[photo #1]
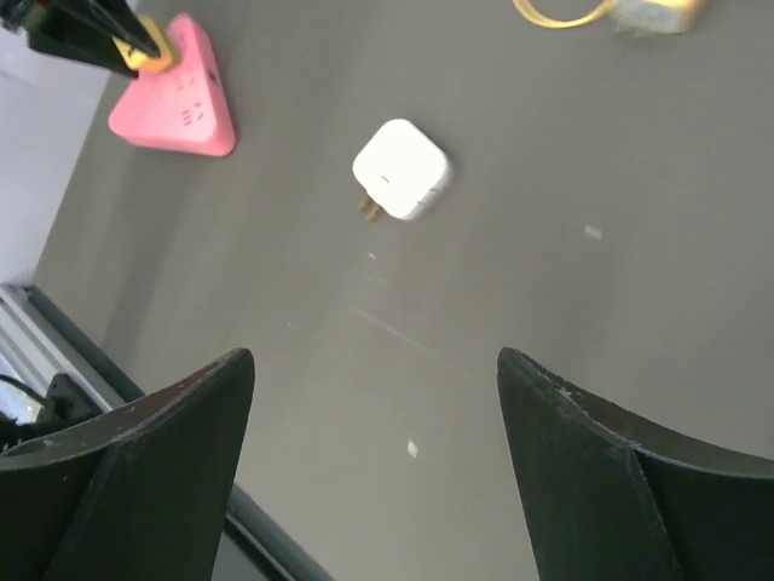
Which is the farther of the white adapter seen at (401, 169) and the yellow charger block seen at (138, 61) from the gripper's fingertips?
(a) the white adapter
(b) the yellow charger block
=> (b) the yellow charger block
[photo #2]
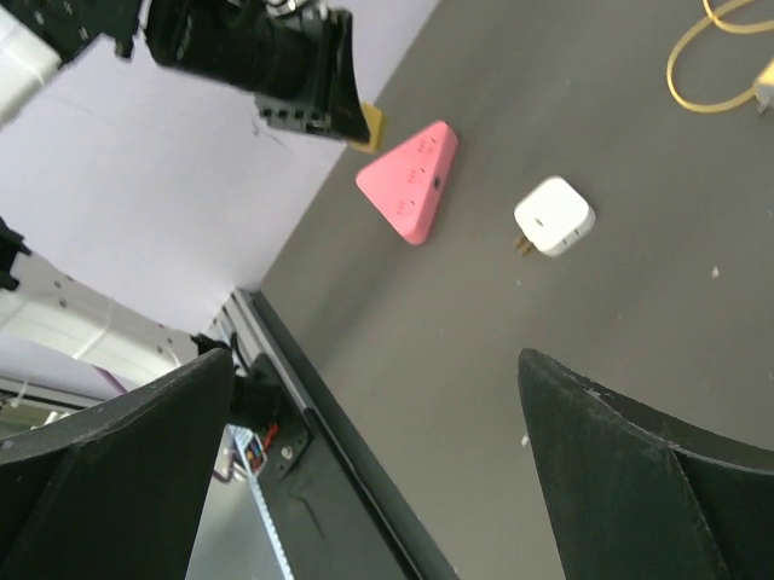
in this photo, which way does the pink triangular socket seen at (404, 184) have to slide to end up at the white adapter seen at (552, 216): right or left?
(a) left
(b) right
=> (b) right
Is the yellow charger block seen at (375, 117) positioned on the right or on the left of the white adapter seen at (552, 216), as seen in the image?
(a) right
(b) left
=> (b) left
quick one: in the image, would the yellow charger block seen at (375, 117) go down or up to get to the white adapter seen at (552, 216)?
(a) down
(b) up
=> (a) down
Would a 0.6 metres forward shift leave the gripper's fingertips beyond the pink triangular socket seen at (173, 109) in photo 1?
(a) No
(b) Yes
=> (b) Yes
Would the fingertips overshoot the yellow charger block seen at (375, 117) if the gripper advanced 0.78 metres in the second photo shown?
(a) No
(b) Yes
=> (b) Yes
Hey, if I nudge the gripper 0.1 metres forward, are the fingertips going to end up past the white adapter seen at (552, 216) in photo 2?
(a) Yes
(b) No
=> (b) No
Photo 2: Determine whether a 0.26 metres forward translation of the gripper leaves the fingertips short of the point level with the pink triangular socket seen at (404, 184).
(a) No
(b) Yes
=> (b) Yes
